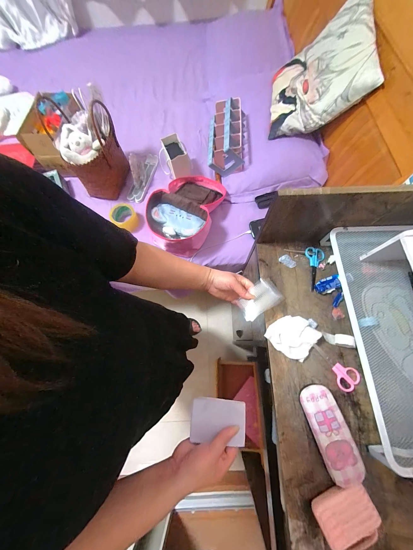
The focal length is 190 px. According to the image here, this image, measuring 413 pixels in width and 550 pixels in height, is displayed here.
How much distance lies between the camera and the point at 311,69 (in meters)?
0.689

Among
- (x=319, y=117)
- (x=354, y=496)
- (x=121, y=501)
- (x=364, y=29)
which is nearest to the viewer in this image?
(x=121, y=501)

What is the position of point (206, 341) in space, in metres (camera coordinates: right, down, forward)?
(0.003, 0.438, 1.274)

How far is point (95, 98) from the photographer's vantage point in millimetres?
654

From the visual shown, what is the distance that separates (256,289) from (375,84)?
0.691m

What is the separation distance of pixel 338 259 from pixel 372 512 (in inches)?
18.67

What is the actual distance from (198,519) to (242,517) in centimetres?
20.8

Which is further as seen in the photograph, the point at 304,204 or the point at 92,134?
the point at 92,134

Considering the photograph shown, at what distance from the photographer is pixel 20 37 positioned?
126.8 centimetres

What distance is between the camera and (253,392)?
0.943m

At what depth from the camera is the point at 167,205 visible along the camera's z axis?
30.43 inches

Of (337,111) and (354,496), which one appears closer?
(354,496)

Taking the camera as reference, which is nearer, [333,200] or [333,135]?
[333,200]

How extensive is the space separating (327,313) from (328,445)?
0.254 meters

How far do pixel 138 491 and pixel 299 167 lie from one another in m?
1.026

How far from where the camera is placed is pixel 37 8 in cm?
144.2

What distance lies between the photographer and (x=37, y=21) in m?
1.321

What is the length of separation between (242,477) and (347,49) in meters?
1.747

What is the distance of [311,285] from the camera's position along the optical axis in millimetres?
490

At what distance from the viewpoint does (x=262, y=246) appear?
0.531 metres

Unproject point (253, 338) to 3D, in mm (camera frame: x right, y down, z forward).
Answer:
(292, 391, 1193)

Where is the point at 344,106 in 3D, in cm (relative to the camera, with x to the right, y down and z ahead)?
(45.4, -55.3, 63.7)

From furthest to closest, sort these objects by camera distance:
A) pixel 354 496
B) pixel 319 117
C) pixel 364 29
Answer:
pixel 319 117 > pixel 364 29 > pixel 354 496
